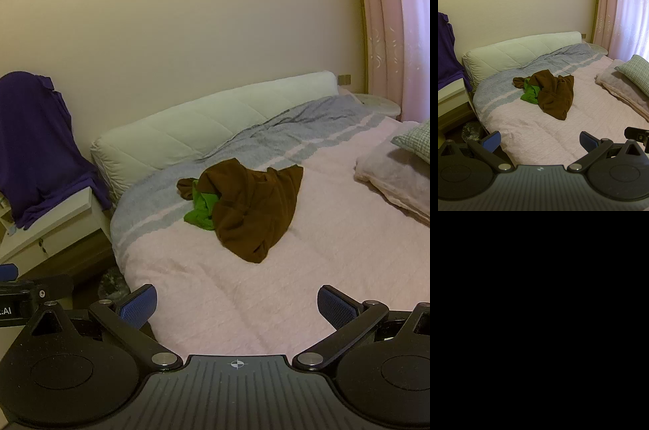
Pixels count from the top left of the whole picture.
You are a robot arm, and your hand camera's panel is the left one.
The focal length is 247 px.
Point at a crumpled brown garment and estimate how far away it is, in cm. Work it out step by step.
Position in the image: (254, 207)
Edges: (194, 205), (293, 216)
Size in the image = √((293 - 194)² + (216 - 205)²) = 100 px
Real size ≈ 30.7 cm
Distance from the camera = focal length · real size / size in the image = 247 · 30.7 / 100 = 75.8 cm
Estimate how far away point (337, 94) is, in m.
1.34
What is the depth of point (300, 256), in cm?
63.3
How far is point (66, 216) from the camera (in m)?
0.80
